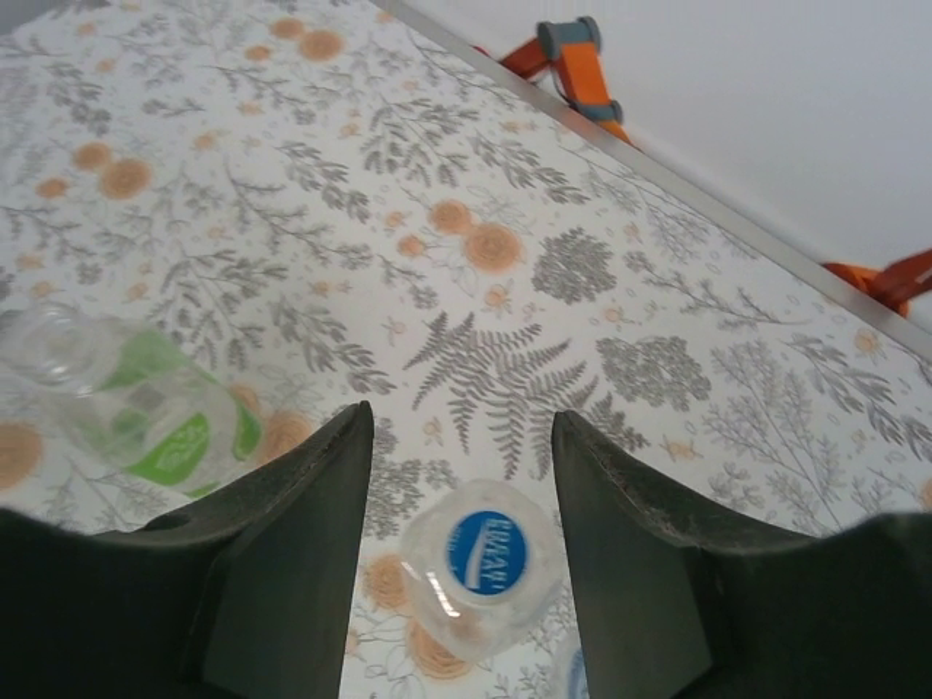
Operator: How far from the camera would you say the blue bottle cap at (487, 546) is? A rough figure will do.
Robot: about 0.17 m
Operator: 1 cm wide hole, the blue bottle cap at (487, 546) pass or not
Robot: no
